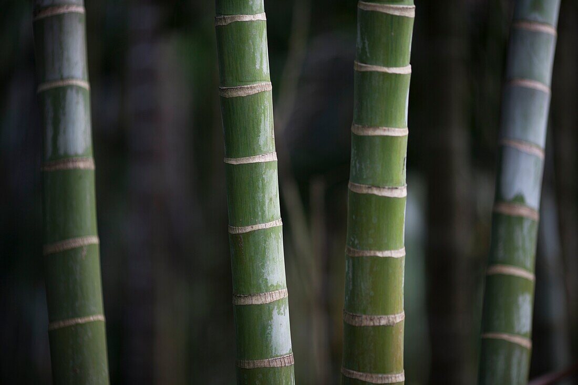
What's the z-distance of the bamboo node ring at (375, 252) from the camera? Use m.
0.882 m
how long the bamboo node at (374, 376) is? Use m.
0.075 m
